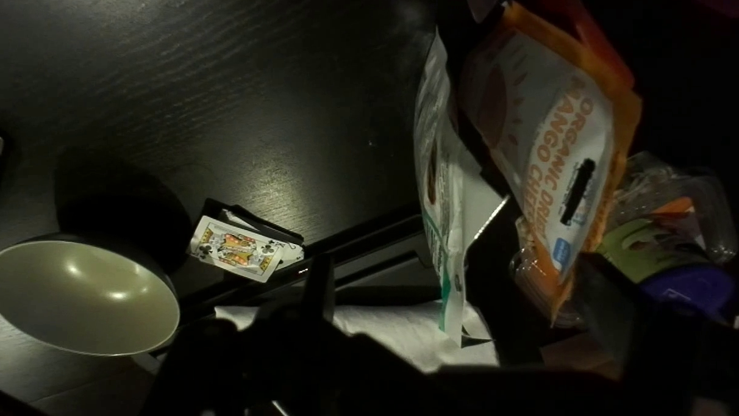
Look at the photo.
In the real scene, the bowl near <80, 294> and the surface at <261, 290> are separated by 0.180 m, point to point.
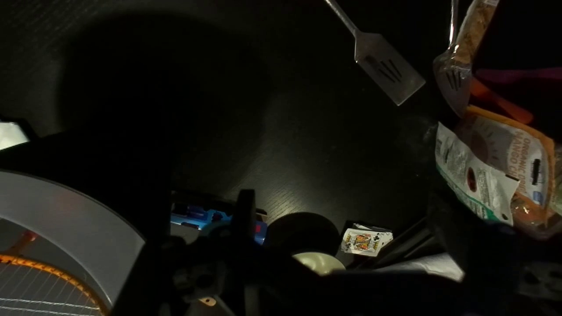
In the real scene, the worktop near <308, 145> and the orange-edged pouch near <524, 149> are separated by 0.316 m, point to point.
